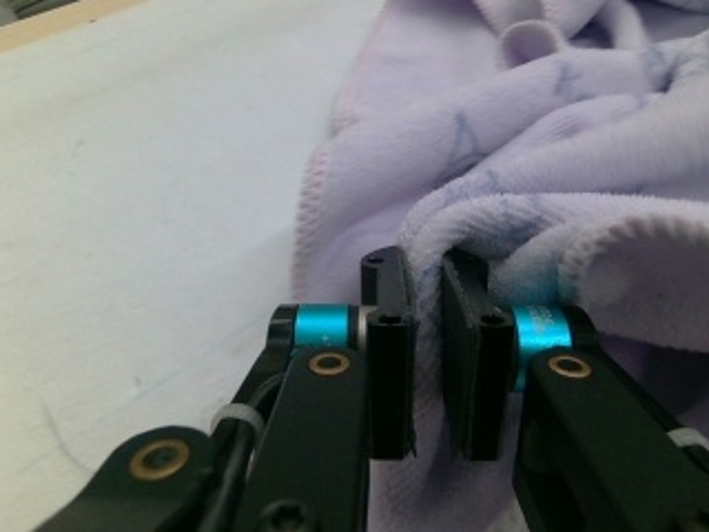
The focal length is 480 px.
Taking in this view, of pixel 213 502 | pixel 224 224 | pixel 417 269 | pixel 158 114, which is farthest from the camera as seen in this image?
pixel 158 114

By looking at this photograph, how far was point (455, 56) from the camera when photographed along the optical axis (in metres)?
0.207

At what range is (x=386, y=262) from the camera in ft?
0.318

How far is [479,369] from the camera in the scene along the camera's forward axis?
76 millimetres

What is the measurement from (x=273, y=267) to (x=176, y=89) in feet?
0.356

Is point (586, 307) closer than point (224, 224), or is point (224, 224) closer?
point (586, 307)

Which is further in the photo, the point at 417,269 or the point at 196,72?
the point at 196,72

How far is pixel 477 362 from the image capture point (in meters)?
0.076

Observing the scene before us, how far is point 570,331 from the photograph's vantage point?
0.078 meters

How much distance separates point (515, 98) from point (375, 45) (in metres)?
0.097

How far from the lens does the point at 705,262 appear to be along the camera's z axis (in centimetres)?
7.4

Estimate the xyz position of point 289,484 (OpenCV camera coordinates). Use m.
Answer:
(-0.007, 0.023, 0.050)

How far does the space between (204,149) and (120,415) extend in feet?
0.338

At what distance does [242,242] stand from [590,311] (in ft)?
0.363

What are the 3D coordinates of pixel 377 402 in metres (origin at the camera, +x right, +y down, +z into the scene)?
(0.004, 0.023, 0.081)

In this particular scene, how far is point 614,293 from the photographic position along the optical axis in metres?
0.083

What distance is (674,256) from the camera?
7.6 cm
